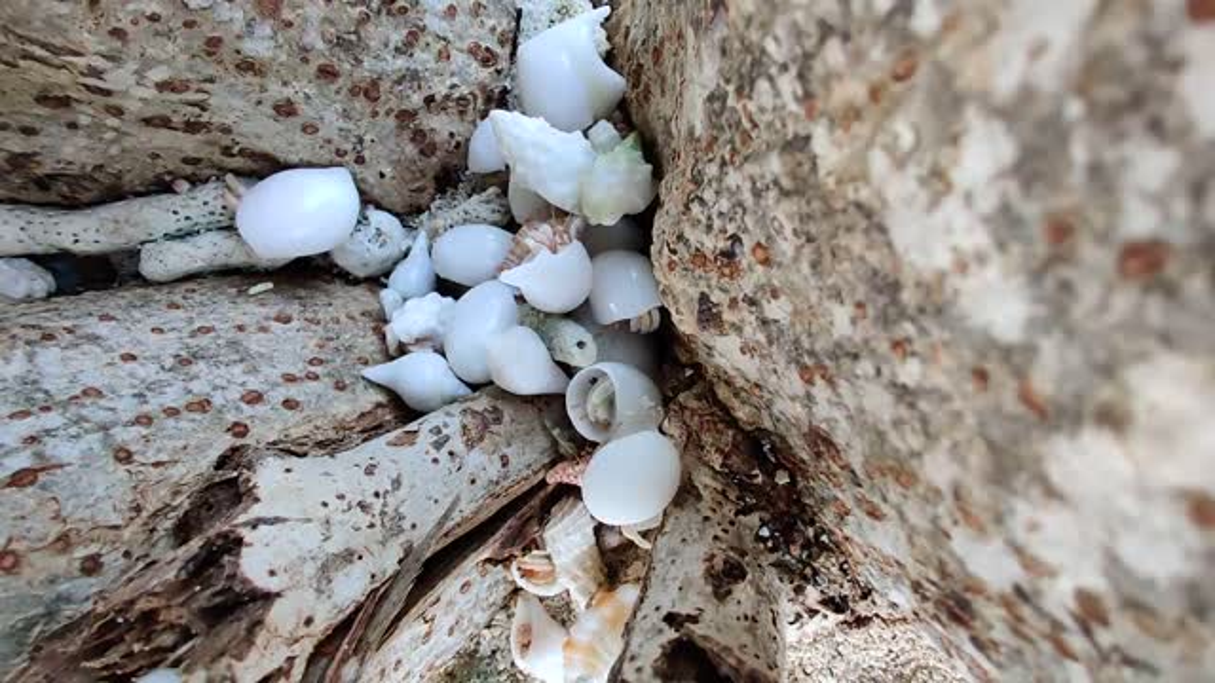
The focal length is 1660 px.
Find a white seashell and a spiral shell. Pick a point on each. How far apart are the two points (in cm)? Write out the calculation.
White seashell: at (299, 213), depth ≈ 38.3 cm
Spiral shell: at (574, 551), depth ≈ 41.0 cm
Offset in the image plane ≈ 10.3 cm
Depth offset = 41.0 − 38.3 = 2.7 cm
Distance = √(offset in the image plane² + depth offset²) = √(10.3² + 2.7²) = 10.6 cm
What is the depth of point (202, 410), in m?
0.35
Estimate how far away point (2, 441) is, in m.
0.33
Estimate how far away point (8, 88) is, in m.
0.36
